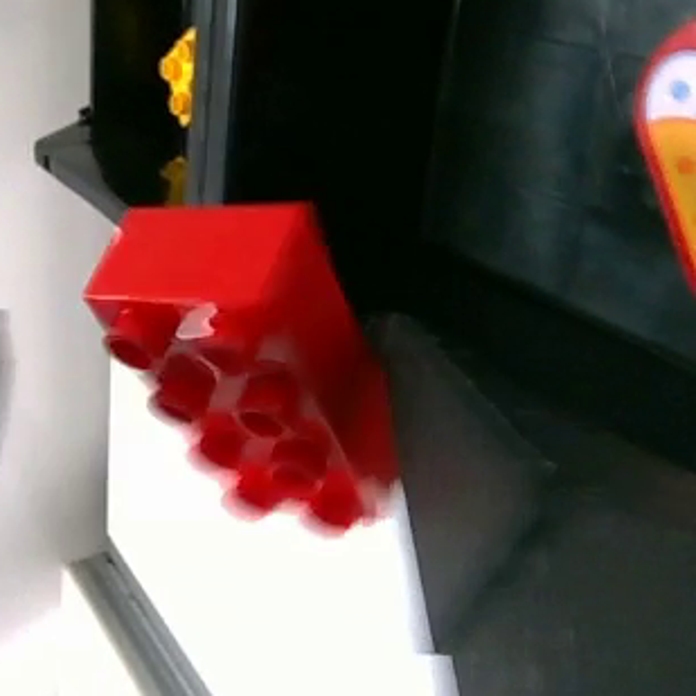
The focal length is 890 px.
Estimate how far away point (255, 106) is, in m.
0.236
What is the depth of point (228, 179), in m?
0.239
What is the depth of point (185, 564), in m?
0.484
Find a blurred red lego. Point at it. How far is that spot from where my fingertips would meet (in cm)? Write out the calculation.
Where the fingertips would meet: pixel (185, 334), depth ≈ 14.9 cm
Blurred red lego: pixel (235, 341), depth ≈ 12.7 cm
Forward = object depth - fingertip depth = 12.7 - 14.9 = -2.2 cm
Right of the fingertips ≈ 0.8 cm
Down from the fingertips ≈ -0.2 cm
Straight-line distance = sqrt(forward^2 + right^2 + down^2) = sqrt((-2.2)^2 + 0.8^2 + (-0.2)^2) = 2.3 cm
